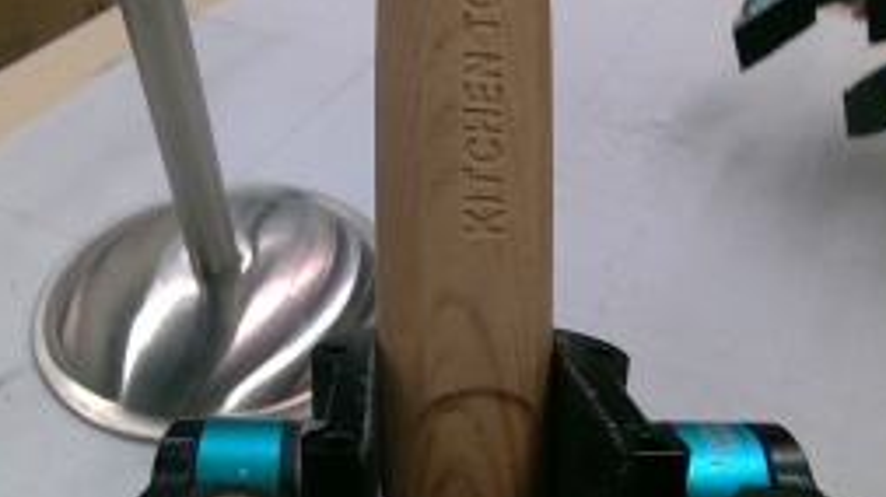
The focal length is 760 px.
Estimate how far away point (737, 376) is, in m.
0.28
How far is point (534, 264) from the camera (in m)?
0.09
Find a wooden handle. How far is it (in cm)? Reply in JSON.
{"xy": [464, 218], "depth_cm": 8.4}
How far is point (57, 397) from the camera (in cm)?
27.3
